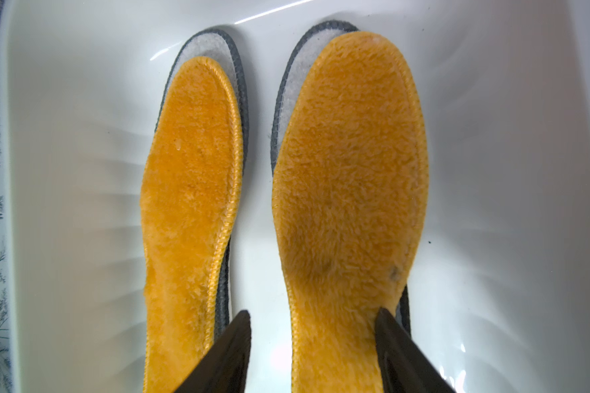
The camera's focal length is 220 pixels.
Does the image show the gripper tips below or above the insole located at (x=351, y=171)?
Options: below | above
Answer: below
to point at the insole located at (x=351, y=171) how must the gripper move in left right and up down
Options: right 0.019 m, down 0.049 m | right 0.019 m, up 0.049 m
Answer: right 0.019 m, up 0.049 m
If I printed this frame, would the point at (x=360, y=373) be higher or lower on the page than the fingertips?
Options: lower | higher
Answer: lower
